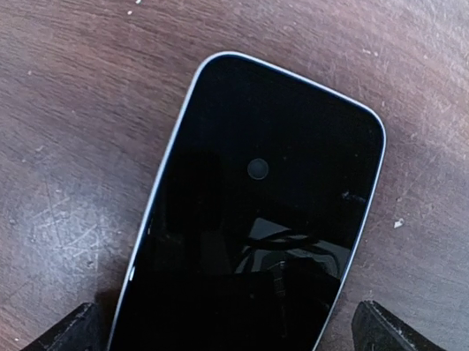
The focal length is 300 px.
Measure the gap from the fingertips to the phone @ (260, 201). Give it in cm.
4.4 centimetres
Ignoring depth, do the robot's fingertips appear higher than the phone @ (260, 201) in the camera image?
no
